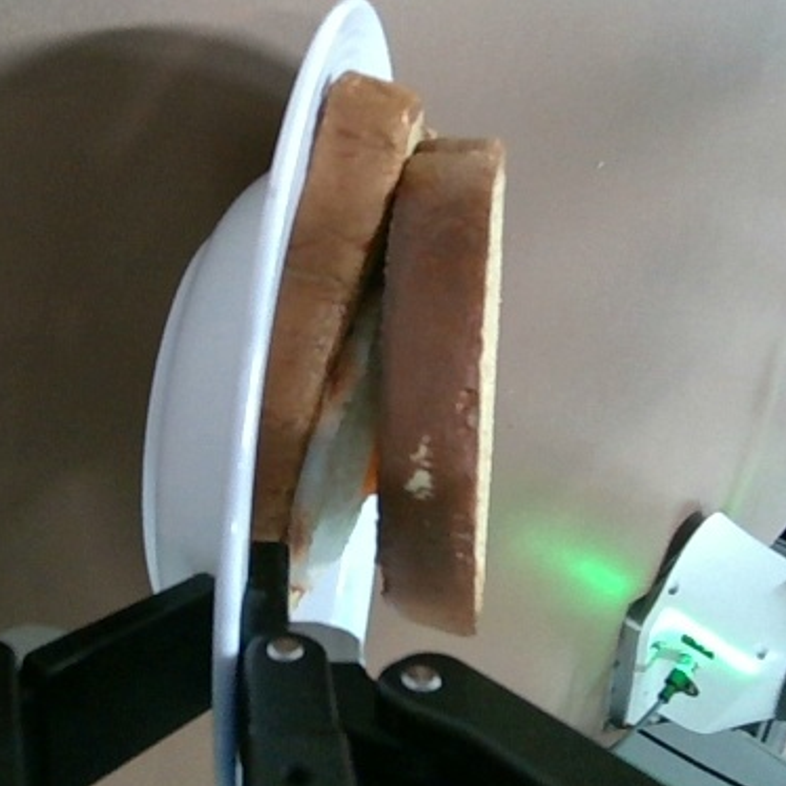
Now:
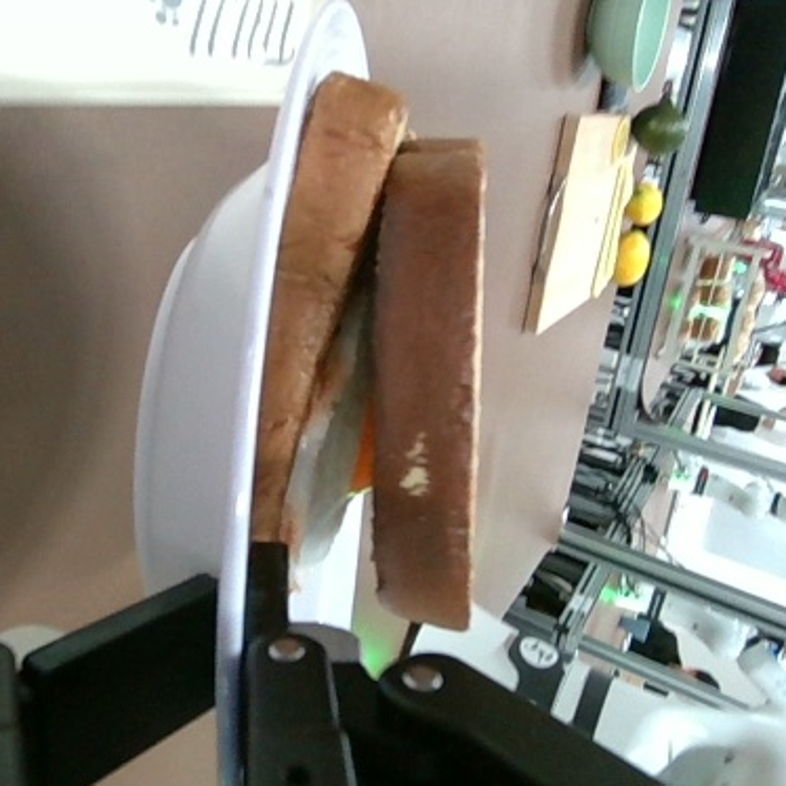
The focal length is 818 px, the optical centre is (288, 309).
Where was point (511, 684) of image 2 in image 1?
out of view
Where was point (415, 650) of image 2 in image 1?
[672, 578]
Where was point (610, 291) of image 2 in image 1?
out of view
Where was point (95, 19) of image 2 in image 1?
out of view
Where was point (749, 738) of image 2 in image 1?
out of view
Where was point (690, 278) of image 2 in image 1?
out of view
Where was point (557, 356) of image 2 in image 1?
out of view
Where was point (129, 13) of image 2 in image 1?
out of view
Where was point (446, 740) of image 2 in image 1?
on the gripper
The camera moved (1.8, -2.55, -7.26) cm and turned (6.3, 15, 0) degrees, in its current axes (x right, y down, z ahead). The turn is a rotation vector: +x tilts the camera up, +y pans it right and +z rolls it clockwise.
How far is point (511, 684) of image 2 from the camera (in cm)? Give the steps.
In image 1: out of view, so can't triangulate
Estimated depth ~ 77.0 cm
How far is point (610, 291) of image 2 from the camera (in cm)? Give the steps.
In image 1: out of view, so can't triangulate
Estimated depth ~ 129.3 cm
